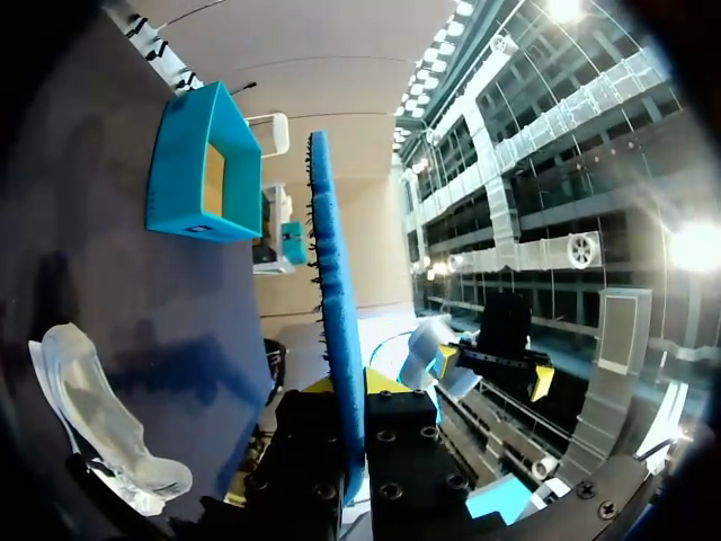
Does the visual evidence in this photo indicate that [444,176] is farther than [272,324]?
Yes

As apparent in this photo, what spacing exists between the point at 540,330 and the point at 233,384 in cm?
565.2

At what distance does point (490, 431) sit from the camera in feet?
15.47

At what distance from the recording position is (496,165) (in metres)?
4.01

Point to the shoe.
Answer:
[101,427]

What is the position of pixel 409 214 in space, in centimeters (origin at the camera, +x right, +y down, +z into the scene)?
(168.7, -203.0, 755.9)

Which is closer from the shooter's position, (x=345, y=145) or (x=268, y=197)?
(x=268, y=197)

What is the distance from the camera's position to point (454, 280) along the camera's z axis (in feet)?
21.45

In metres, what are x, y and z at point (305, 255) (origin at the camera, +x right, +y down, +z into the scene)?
(-0.498, -0.201, 2.229)

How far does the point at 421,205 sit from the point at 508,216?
3241 mm

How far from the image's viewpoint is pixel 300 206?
8.125 feet

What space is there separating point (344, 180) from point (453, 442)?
7.58 meters

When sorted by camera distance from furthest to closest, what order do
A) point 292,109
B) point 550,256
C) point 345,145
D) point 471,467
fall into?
point 471,467, point 550,256, point 345,145, point 292,109

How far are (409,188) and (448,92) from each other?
11.274 feet

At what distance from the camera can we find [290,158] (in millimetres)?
2297

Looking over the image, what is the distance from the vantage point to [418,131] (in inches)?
243.11

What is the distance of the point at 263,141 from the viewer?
6.685 ft

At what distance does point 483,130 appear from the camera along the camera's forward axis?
399.1cm

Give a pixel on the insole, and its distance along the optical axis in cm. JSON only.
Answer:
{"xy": [337, 327], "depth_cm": 6.4}
